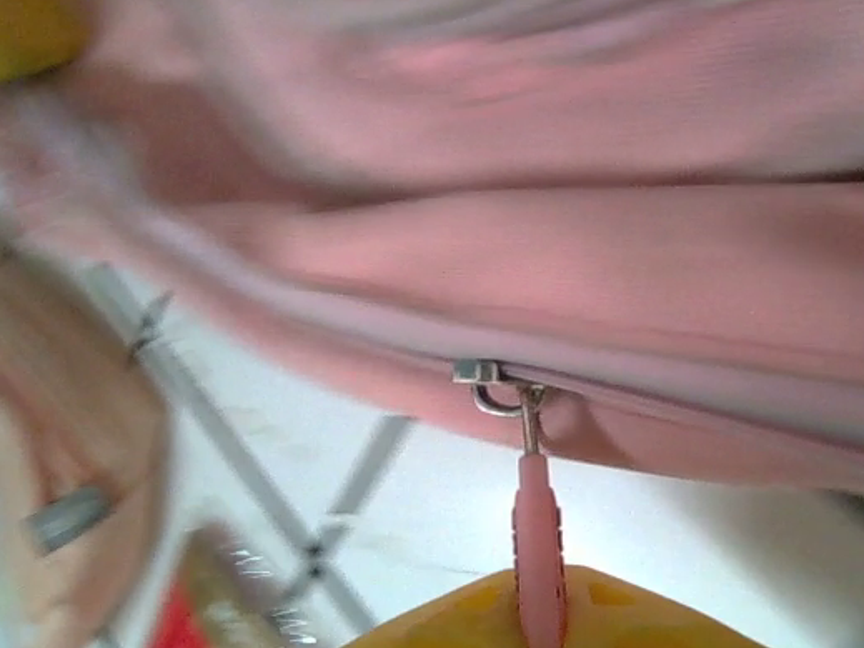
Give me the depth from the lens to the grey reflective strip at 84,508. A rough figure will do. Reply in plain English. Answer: The grey reflective strip at 84,508 is at a depth of 19 centimetres.
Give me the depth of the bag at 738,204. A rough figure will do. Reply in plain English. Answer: The bag at 738,204 is at a depth of 10 centimetres.
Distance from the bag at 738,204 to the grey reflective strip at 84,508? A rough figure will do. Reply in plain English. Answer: Between the grey reflective strip at 84,508 and the bag at 738,204, the distance is 19 centimetres.
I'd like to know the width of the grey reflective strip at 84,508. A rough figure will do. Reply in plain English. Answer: Side to side, the width of the grey reflective strip at 84,508 is about 1 centimetre.
